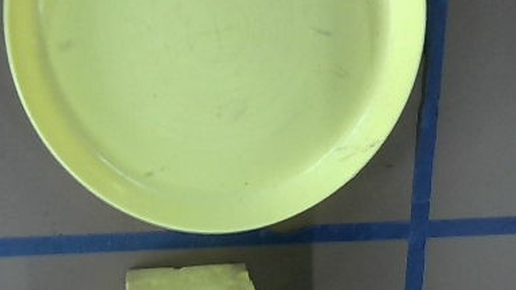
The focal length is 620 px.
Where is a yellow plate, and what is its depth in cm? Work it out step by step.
Position in the image: (216, 53)
Endpoints: (11, 66), (416, 66)
Apparent span = 416 - 11 = 405 px
Actual span ≈ 18.3 cm
Depth = focal length · actual span / apparent span = 620 · 18.3 / 405 = 28.0 cm
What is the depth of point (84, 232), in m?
0.312
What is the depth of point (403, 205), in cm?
32.3
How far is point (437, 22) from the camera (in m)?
0.298
